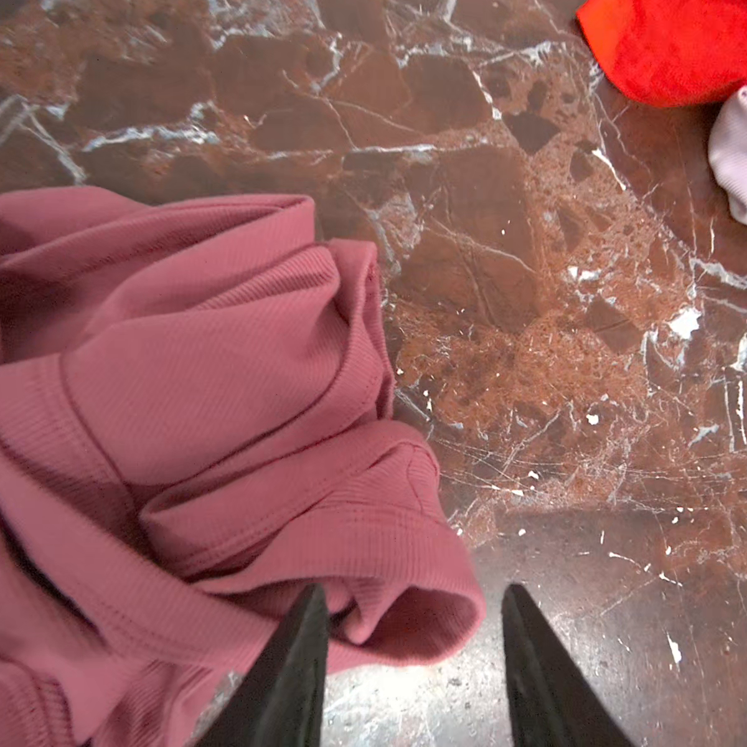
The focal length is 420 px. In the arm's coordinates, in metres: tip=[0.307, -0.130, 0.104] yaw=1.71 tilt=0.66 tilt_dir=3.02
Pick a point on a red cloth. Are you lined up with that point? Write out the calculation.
Red cloth: pixel (118, 447)
Going straight down, the gripper lands at: (395, 574)
Offset right in the picture ≈ -0.081 m
Offset up in the picture ≈ 0.036 m
Picture right, in the arm's axes = (cos(yaw), sin(yaw)) = (cos(1.71), sin(1.71)) = (-0.139, 0.990)
Picture up, in the arm's axes = (-sin(yaw), cos(yaw)) = (-0.990, -0.139)
Move = offset right * picture right + offset up * picture up = -0.081 * (-0.139, 0.990) + 0.036 * (-0.990, -0.139) = (-0.024, -0.085) m
Goal = tip + move = (0.307, -0.130) + (-0.024, -0.085) = (0.283, -0.215) m
Distance to move = sqrt((-0.024)^2 + (-0.085)^2) = 0.088 m
Lined up (within 0.02 m)? 0.088 >= 0.02, so no
